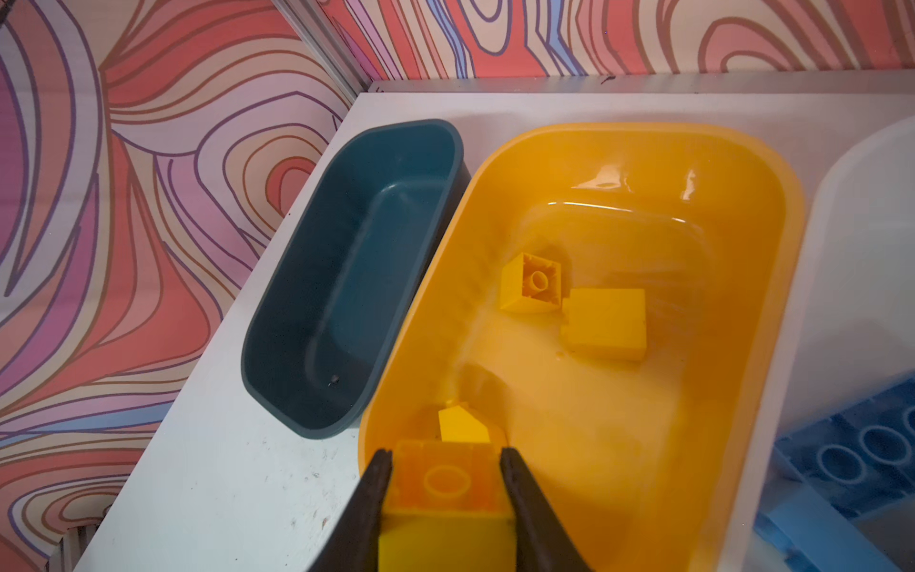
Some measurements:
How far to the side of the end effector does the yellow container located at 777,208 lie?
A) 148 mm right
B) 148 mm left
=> A
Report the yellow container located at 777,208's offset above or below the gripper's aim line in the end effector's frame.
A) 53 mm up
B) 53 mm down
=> A
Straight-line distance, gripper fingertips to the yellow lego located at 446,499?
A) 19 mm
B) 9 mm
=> A
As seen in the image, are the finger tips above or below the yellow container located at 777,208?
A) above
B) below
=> B
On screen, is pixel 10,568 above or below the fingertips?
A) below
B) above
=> A
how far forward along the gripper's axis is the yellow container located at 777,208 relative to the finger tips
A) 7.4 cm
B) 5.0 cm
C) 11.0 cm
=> A
